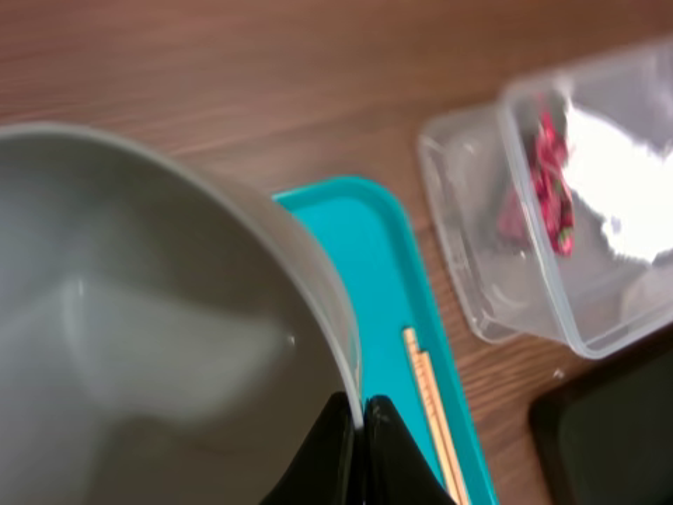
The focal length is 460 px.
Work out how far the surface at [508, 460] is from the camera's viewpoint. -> 380 mm.
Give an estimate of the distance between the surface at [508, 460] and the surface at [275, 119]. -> 338 mm.
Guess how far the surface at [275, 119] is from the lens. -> 337 mm.
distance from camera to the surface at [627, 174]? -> 387 mm.
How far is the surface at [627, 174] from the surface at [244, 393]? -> 396 mm.
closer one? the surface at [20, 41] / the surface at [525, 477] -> The surface at [20, 41].
